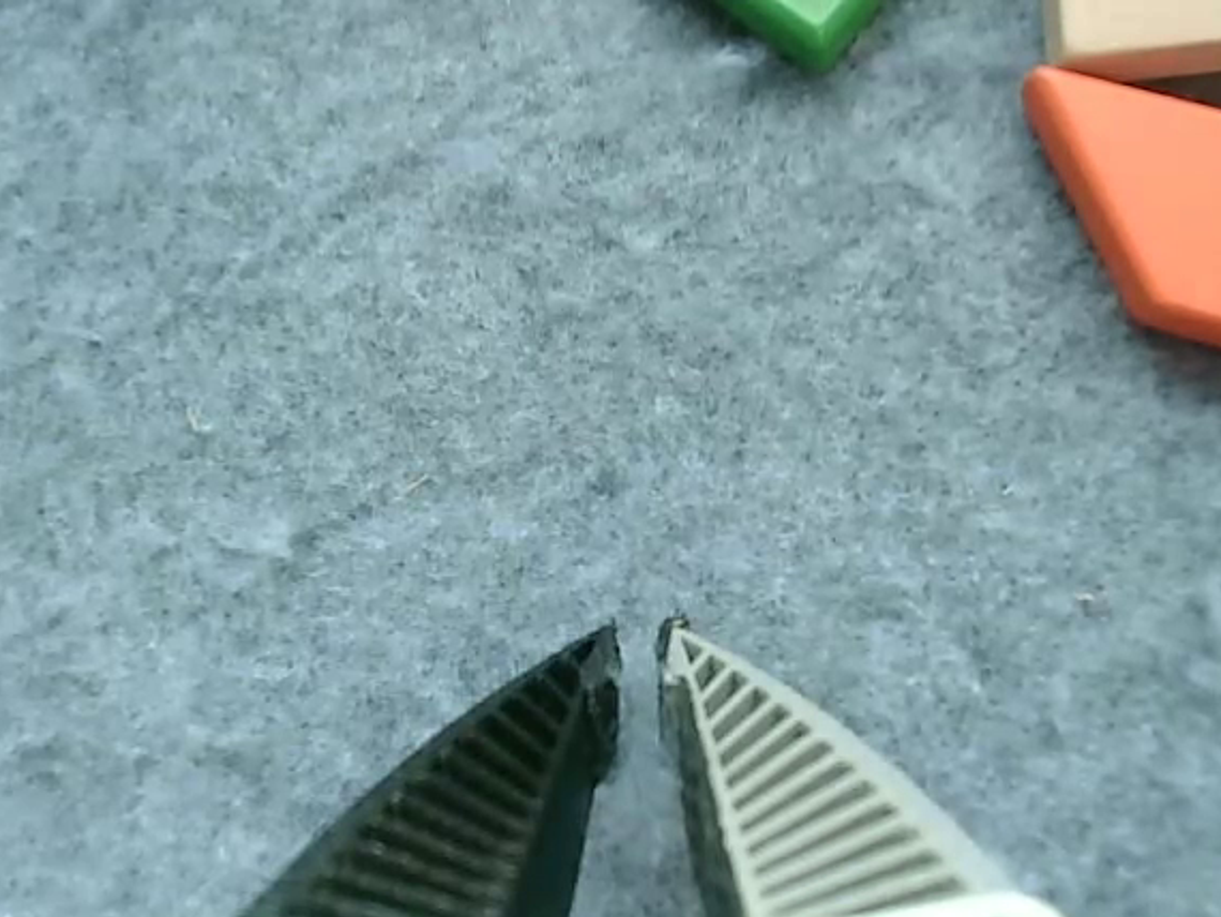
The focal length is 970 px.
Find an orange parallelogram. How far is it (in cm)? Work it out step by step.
Position in the image: (1213, 213)
Endpoints: (1161, 329), (1220, 109)
Size in the image = √((1220 - 1161)² + (329 - 109)²) = 228 px
True size ≈ 2.6 cm
Distance = focal length · true size / size in the image = 970 · 2.6 / 228 = 11.1 cm
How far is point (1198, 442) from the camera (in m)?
0.121
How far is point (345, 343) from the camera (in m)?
0.142
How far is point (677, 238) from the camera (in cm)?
13.4
